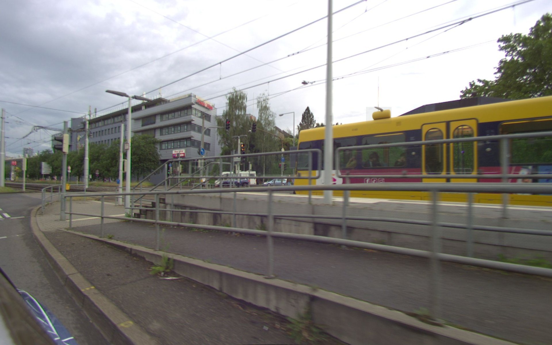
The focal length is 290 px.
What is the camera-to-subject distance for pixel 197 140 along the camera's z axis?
219 ft

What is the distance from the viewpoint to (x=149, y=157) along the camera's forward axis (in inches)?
2276

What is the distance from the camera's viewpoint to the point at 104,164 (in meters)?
61.1

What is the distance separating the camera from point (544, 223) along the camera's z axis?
281 centimetres

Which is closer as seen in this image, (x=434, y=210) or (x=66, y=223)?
(x=434, y=210)

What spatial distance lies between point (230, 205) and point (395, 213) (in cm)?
336

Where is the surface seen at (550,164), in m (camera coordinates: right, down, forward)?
(6.74, -0.17, 6.92)

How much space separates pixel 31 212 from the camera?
37.6ft

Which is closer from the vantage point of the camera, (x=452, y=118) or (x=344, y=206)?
(x=344, y=206)

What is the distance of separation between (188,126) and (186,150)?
17.2 feet

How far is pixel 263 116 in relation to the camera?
55398 mm

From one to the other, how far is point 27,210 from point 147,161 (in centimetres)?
4759

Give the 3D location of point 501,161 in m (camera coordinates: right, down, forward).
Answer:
(6.09, -0.26, 7.59)

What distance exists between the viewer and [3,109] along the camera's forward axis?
105ft

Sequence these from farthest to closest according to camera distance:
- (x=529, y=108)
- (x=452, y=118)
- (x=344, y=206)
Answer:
(x=452, y=118) → (x=529, y=108) → (x=344, y=206)

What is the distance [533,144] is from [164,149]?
72375mm

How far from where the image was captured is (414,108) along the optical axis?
30.8 ft

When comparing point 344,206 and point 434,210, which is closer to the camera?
point 434,210

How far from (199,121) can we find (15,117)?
121 ft

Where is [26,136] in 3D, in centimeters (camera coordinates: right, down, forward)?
(-3180, -434, 3713)

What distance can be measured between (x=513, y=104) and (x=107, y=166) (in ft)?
223

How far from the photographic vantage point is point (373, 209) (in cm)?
397

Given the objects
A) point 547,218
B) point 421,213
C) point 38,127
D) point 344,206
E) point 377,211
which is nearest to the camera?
point 547,218
